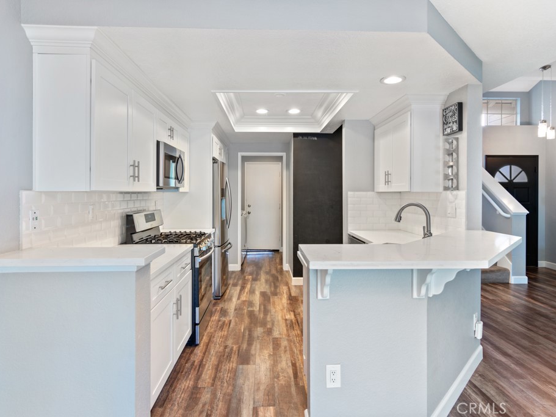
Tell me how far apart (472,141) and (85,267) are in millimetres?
2795

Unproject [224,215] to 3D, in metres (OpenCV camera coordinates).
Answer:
(-0.70, 0.09, 4.23)

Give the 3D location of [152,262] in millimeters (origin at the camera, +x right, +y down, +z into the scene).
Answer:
(-769, 334, 2004)

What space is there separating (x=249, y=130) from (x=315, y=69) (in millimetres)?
2104

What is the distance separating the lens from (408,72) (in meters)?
2.30

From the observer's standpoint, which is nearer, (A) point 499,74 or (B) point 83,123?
(B) point 83,123

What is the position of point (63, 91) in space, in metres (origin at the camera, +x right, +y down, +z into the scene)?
(-1.13, -0.61, 1.72)

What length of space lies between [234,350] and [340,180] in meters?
2.93

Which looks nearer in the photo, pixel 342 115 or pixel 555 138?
pixel 342 115

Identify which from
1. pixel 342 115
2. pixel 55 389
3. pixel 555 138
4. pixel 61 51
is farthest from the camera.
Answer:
pixel 555 138

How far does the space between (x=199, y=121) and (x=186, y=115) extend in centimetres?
29

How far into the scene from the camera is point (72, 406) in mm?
1447

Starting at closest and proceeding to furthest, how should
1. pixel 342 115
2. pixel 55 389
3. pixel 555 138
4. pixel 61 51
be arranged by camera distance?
pixel 55 389, pixel 61 51, pixel 342 115, pixel 555 138

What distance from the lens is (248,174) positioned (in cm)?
729

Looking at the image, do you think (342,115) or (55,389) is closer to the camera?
(55,389)

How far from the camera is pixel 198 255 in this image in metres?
2.77

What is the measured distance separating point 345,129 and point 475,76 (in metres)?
1.56

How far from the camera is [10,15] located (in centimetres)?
159

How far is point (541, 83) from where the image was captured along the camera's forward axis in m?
5.78

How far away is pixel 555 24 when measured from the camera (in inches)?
78.6

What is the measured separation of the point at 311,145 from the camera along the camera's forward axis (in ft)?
15.5

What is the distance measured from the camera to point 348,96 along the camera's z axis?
9.37 feet

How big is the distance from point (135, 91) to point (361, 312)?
207cm
